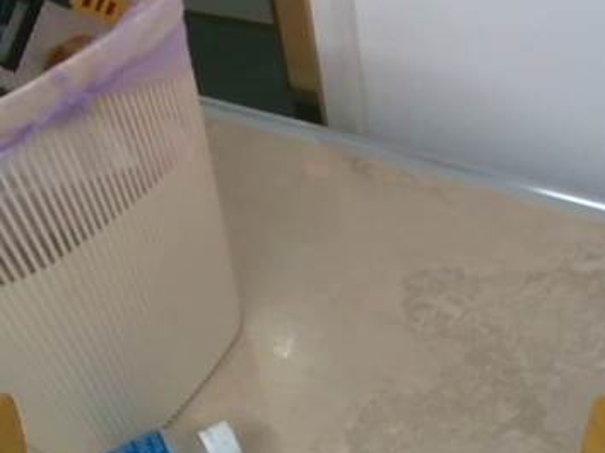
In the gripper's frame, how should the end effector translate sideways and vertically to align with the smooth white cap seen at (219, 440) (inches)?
Left 2.2 inches and down 11.2 inches.
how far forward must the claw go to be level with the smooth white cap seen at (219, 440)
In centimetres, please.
25.6 centimetres.
